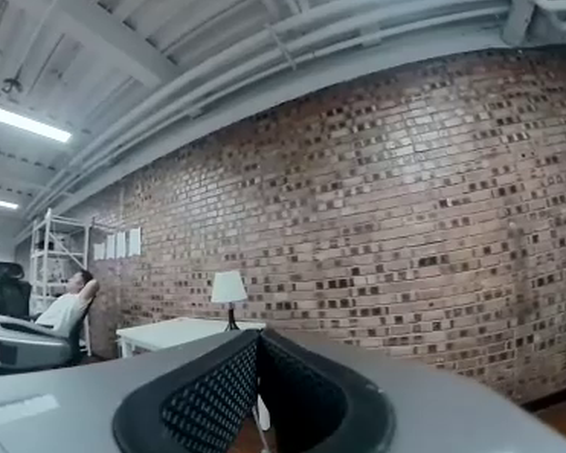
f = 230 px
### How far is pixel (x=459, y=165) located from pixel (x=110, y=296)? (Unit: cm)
I'd say 351.2 cm.

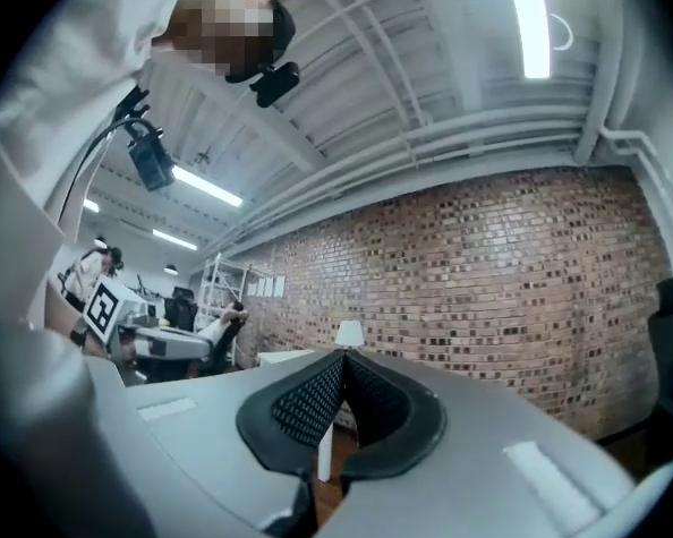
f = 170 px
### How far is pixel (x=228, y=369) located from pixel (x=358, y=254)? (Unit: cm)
I'd say 294.7 cm.

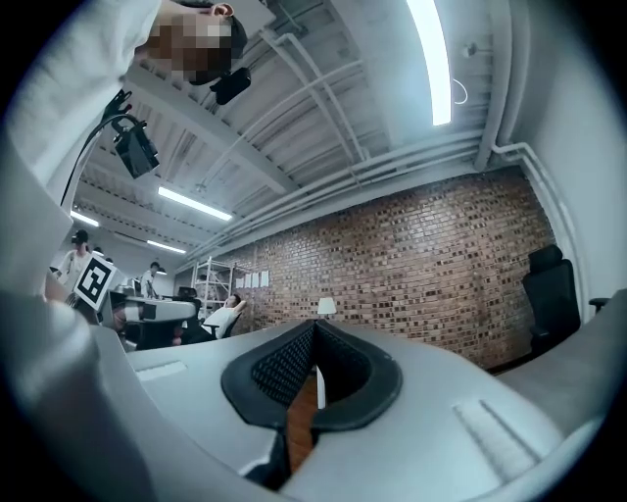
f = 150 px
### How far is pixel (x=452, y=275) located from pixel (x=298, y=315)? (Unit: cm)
I'd say 206.2 cm.

